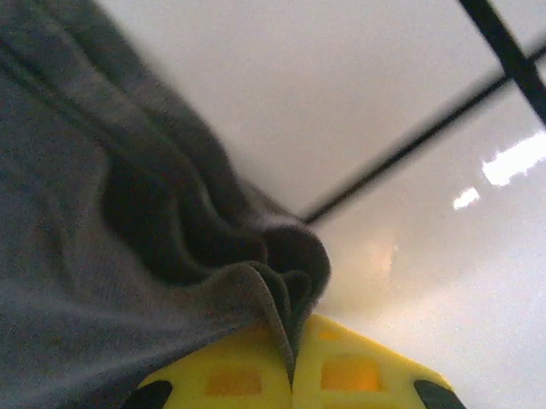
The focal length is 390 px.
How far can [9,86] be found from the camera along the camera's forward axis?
7.8cm

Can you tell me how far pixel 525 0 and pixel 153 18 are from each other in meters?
0.07

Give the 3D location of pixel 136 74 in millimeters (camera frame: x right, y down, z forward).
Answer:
(-28, -27, 79)

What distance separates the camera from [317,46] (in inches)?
2.85

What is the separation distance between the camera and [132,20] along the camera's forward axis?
7.6 cm

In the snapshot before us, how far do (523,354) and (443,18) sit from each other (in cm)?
8.3

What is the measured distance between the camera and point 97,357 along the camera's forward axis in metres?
0.10

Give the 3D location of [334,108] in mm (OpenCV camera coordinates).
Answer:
(12, -19, 77)

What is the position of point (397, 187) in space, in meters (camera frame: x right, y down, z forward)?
(0.027, -0.004, 0.082)

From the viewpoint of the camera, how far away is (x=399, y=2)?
67 mm

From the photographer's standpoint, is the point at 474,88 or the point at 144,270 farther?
the point at 144,270

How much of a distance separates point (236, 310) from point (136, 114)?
48 mm

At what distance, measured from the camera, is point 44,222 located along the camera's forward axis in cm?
8.8

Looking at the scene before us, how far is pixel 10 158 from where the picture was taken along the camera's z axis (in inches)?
3.26

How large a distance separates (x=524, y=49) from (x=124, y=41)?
0.08 m

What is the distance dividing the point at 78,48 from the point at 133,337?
6.6cm

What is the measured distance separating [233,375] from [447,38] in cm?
7.2

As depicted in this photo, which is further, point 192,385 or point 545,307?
point 545,307

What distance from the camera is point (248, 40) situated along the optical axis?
0.07 meters

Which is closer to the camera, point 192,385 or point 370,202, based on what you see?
point 192,385

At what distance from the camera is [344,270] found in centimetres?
9.3
